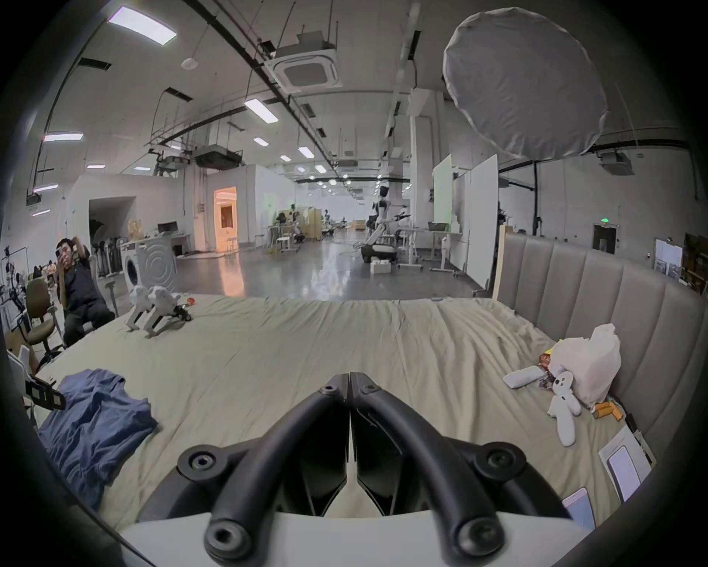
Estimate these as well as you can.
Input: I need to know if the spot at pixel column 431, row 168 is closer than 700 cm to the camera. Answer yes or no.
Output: Yes
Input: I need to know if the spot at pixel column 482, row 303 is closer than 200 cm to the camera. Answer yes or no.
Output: Yes
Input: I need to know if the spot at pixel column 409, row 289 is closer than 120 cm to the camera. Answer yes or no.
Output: No
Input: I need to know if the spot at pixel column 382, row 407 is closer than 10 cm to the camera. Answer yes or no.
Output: Yes
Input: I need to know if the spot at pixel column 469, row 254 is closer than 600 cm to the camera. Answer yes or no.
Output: Yes
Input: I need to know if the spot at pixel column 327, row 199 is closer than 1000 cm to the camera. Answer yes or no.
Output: Yes
